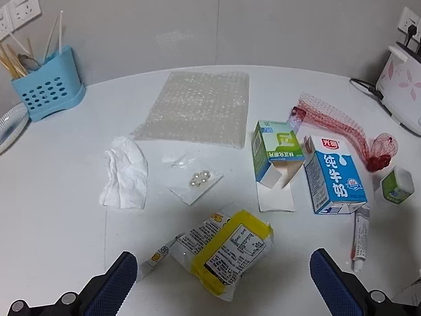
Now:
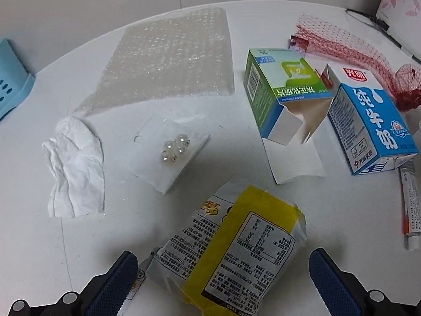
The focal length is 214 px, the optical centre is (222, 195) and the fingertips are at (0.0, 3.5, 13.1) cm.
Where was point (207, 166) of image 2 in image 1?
[218, 193]
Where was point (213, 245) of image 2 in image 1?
[215, 238]
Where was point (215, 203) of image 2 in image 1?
[220, 215]
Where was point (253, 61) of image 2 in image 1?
[259, 130]
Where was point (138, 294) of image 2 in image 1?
[162, 261]
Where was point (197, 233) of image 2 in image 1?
[207, 230]
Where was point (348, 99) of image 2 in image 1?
[318, 162]
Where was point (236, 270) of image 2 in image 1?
[226, 256]
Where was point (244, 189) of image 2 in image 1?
[239, 210]
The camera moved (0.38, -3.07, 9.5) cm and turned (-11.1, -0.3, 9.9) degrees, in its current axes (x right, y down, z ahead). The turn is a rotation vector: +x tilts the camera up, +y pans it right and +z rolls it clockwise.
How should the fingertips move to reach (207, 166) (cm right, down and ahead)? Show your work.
In image 1: (218, 193)
Lens distortion: small
Without the rotation = (218, 193) rotated by (11.1, 0.3, -9.9) degrees = (215, 152)
Parallax in y = 152 - 166 = -14 px
Pixels from centre = 152 - 195 = -43 px
Depth = (focal length * move down - pixels from centre * move ahead) / parallax = (214 * (-3.07) - (-43) * 9.5) / (-14) = (-656.98 - (-408.5)) / (-14) = -248.48 / (-14) = 17.7 cm
Right of the camera = (x - centre x) * depth / focal length = (207 - 222) * 17.7 / 214 = -1.2 cm
Down from the camera = (y - centre y) * depth / focal length = (166 - 195) * 17.7 / 214 = -2.4 cm
From the fingertips = (right, down, depth) - fingertips = (-1.2, -2.4, 17.7) - (0.0, 3.5, 13.1) = (-1.2, -5.9, 4.6) cm
If I closed now, would that point be between the fingertips? no
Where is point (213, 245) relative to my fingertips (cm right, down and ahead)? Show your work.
In image 1: (215, 238)
Lens distortion: small
Without the rotation = (215, 238) rotated by (11.1, 0.3, -9.9) degrees = (220, 197)
Parallax in y = 197 - 245 = -48 px
Pixels from centre = 197 - 195 = 2 px
Depth = (focal length * move down - pixels from centre * move ahead) / parallax = (214 * (-3.07) - 2 * 9.5) / (-48) = (-656.98 - 19) / (-48) = -675.98 / (-48) = 14.1 cm
Right of the camera = (x - centre x) * depth / focal length = (213 - 222) * 14.1 / 214 = -0.6 cm
Down from the camera = (y - centre y) * depth / focal length = (245 - 195) * 14.1 / 214 = 3.3 cm
From the fingertips = (right, down, depth) - fingertips = (-0.6, 3.3, 14.1) - (0.0, 3.5, 13.1) = (-0.6, -0.2, 1.0) cm
If I closed now, would that point be between the fingertips? maybe
